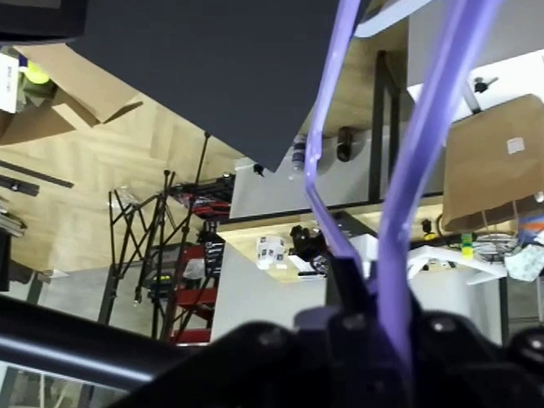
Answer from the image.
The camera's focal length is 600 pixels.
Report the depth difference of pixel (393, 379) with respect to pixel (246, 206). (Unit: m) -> -2.812
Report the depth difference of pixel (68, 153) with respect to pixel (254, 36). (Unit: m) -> 2.242
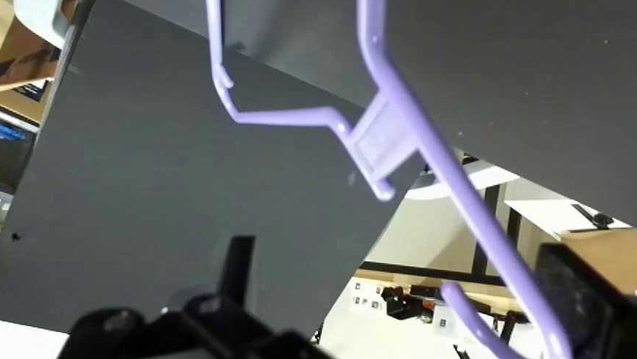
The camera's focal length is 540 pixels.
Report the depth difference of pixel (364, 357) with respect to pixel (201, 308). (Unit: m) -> 2.177
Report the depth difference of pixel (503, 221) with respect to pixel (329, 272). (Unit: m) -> 0.964
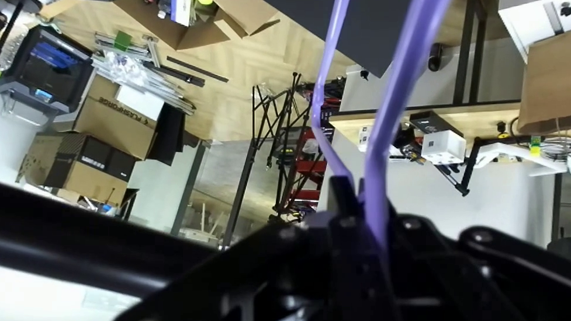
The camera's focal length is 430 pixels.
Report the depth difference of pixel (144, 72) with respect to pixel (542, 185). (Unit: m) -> 1.334
